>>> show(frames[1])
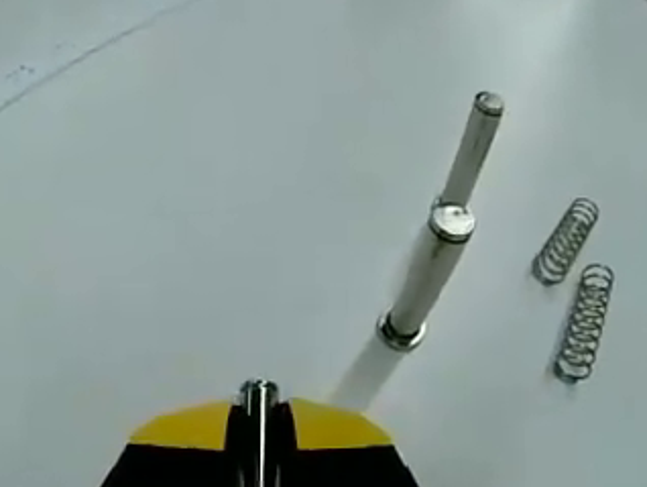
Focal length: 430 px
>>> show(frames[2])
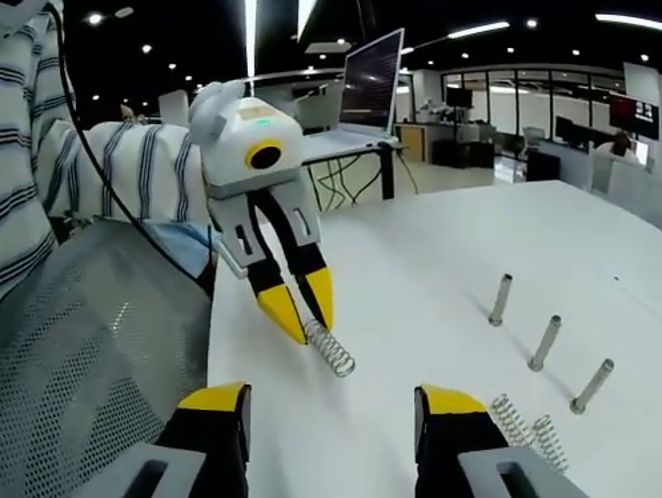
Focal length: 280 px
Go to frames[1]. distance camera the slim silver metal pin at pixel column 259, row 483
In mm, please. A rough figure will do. ~94 millimeters
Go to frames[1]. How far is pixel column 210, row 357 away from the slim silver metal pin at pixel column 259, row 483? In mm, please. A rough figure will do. ~52 millimeters
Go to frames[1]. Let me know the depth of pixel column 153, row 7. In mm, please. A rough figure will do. ~319 millimeters
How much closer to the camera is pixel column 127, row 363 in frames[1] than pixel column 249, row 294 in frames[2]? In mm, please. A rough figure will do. 227 millimeters
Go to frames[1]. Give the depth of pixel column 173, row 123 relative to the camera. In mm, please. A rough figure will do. ~211 millimeters
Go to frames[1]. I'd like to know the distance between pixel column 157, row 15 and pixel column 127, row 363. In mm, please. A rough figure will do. ~304 millimeters
